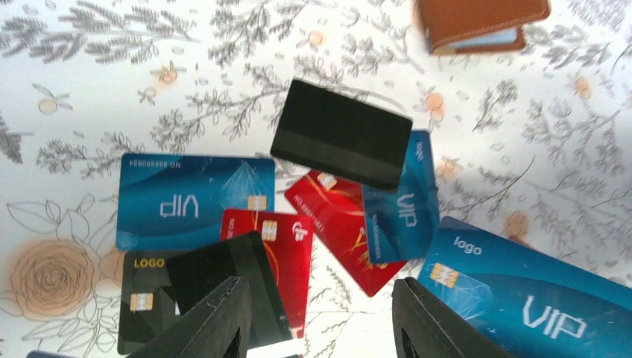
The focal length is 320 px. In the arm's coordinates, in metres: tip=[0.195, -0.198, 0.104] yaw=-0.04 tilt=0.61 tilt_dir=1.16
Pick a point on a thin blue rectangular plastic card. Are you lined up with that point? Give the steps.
Thin blue rectangular plastic card: pixel (402, 212)
Where the gripper would land if lowered vertically: (282, 258)
Error right in the picture ≈ 0.078 m
Error up in the picture ≈ 0.026 m
Picture right, in the arm's axes = (cos(yaw), sin(yaw)) = (cos(-0.04), sin(-0.04)) = (0.999, -0.040)
Picture up, in the arm's axes = (-sin(yaw), cos(yaw)) = (0.040, 0.999)
Move = error right × picture right + error up × picture up = 0.078 × (0.999, -0.040) + 0.026 × (0.040, 0.999) = (0.079, 0.023) m
Goal = tip + move = (0.195, -0.198) + (0.079, 0.023) = (0.274, -0.175) m
Length of the move = √(0.079² + 0.023²) = 0.082 m
Lined up (within 0.02 m)? 0.082 ≥ 0.02, so no
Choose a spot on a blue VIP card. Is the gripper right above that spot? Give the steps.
Blue VIP card: pixel (178, 190)
Where the gripper would land if lowered vertically: (282, 258)
Error right in the picture ≈ -0.060 m
Error up in the picture ≈ 0.039 m
Picture right, in the arm's axes = (cos(yaw), sin(yaw)) = (cos(-0.04), sin(-0.04)) = (0.999, -0.040)
Picture up, in the arm's axes = (-sin(yaw), cos(yaw)) = (0.040, 0.999)
Move = error right × picture right + error up × picture up = -0.060 × (0.999, -0.040) + 0.039 × (0.040, 0.999) = (-0.058, 0.041) m
Goal = tip + move = (0.195, -0.198) + (-0.058, 0.041) = (0.137, -0.157) m
Length of the move = √((-0.058)² + 0.041²) = 0.071 m
Lined up (within 0.02 m)? 0.071 ≥ 0.02, so no
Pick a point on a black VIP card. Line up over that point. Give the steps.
Black VIP card: pixel (235, 257)
Where the gripper would land if lowered vertically: (282, 258)
Error right in the picture ≈ -0.027 m
Error up in the picture ≈ 0.001 m
Picture right, in the arm's axes = (cos(yaw), sin(yaw)) = (cos(-0.04), sin(-0.04)) = (0.999, -0.040)
Picture up, in the arm's axes = (-sin(yaw), cos(yaw)) = (0.040, 0.999)
Move = error right × picture right + error up × picture up = -0.027 × (0.999, -0.040) + 0.001 × (0.040, 0.999) = (-0.027, 0.002) m
Goal = tip + move = (0.195, -0.198) + (-0.027, 0.002) = (0.168, -0.196) m
Length of the move = √((-0.027)² + 0.002²) = 0.027 m
Lined up before moving (within 0.02 m)? 0.027 ≥ 0.02, so no
